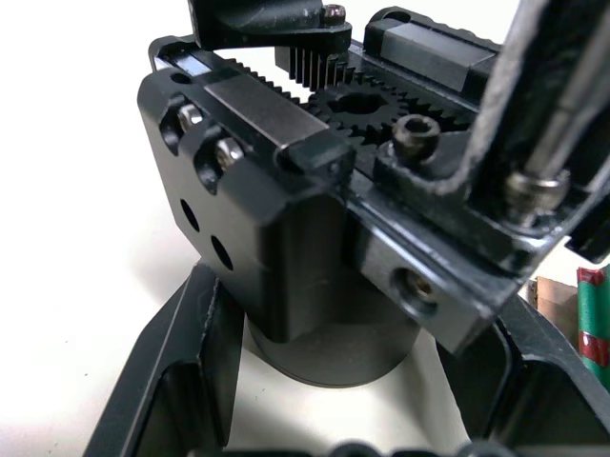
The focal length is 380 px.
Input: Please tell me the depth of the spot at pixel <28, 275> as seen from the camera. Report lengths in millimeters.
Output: about 103 mm
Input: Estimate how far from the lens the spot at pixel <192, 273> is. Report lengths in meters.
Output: about 0.072 m
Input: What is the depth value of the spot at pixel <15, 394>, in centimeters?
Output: about 8.4 cm
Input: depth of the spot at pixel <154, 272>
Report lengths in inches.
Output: about 4.1 in
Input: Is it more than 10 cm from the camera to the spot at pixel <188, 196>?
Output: no
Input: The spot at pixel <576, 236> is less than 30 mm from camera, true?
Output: no
